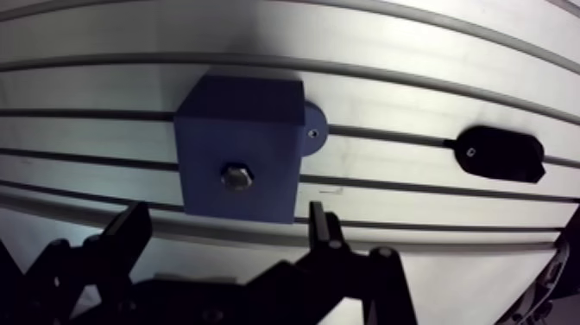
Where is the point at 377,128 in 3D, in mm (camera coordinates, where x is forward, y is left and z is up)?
(253, -72, 34)

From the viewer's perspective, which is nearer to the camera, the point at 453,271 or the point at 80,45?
the point at 80,45

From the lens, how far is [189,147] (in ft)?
0.611

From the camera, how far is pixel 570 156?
25.8 centimetres

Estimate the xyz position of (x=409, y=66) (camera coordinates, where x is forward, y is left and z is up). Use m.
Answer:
(0.221, -0.090, 0.077)

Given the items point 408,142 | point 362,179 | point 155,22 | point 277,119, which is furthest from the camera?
point 362,179

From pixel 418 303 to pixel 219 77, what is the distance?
36.3cm

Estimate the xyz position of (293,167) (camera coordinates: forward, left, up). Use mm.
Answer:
(193, -4, 2)

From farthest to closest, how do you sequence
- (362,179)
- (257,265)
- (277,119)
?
(257,265) > (362,179) > (277,119)

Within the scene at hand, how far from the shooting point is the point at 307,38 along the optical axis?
21.4 cm

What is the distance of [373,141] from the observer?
26.1cm

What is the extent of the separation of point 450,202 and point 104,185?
0.347 m

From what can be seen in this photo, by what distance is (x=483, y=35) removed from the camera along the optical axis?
207 mm

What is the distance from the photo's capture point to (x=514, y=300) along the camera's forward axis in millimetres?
391

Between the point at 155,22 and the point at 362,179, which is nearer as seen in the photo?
the point at 155,22

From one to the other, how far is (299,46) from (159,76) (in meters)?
0.108

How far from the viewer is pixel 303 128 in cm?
17.9

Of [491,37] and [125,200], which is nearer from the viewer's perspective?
[491,37]

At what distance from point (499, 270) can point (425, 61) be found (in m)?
0.297

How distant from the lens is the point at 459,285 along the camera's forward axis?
1.194 feet

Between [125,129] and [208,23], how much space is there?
11.9cm

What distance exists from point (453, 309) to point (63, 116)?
529 millimetres

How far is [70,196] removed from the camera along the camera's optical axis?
0.312 m
